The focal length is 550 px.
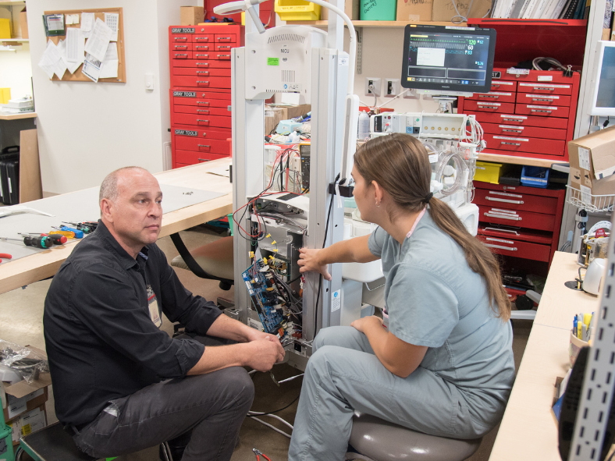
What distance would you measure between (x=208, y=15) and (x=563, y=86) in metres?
2.84

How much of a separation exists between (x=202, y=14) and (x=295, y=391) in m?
3.25

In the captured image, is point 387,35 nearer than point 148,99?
Yes

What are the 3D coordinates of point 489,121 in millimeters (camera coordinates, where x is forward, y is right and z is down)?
(3150, 1064, -637)

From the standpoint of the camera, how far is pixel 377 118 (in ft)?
7.79

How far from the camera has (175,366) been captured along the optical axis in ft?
5.06

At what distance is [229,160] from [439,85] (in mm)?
1464

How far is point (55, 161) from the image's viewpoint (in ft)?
18.0

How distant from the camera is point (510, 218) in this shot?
10.6 feet

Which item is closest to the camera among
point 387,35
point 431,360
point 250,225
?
point 431,360

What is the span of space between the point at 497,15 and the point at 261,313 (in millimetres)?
2293

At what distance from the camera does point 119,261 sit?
156 cm

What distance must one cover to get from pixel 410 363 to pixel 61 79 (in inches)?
193

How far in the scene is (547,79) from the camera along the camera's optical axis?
2.94 metres

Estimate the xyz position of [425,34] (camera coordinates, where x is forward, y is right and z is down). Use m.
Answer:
(2.80, 0.61, -1.01)

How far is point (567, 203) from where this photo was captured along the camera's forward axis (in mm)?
3083

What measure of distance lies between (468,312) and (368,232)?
0.82 metres

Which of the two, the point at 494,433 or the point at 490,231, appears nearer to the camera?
the point at 494,433

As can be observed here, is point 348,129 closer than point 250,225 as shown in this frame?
Yes

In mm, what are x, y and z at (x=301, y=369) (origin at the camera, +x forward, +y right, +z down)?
(2184, -23, 555)

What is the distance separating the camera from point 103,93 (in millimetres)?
4938

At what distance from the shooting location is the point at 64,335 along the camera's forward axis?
4.91ft

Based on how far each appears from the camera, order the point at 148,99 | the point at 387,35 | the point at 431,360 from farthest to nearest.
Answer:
the point at 148,99, the point at 387,35, the point at 431,360
